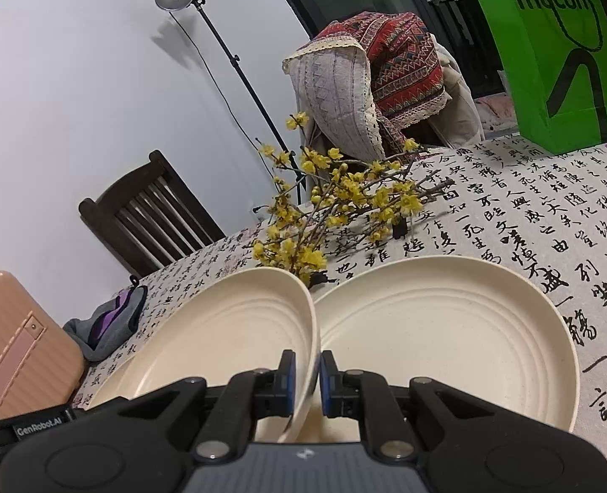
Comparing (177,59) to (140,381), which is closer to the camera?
(140,381)

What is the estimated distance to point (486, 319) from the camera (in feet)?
0.591

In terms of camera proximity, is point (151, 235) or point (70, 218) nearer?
point (70, 218)

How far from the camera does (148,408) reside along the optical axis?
68 millimetres

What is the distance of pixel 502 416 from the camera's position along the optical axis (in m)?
0.054

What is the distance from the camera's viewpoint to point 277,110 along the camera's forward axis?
151.7cm

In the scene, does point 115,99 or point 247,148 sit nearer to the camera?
point 115,99

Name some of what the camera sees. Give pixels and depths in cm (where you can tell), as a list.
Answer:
- fabric-draped chair [373, 76]: 76.8 cm
- green bag [557, 55]

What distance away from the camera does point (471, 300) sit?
19.3cm

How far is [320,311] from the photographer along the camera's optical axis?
24.0 cm

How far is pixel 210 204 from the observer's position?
1.260 meters

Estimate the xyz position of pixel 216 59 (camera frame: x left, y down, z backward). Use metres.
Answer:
(0.440, -0.969, -1.359)

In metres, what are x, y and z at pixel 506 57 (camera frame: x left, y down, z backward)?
(-0.270, -0.268, -0.300)

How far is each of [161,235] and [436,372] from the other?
0.890 meters

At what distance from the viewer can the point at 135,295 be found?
21.52 inches

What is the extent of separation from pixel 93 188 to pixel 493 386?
0.952 metres

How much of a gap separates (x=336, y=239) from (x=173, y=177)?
84.2 cm

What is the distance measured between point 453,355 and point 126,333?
0.462m
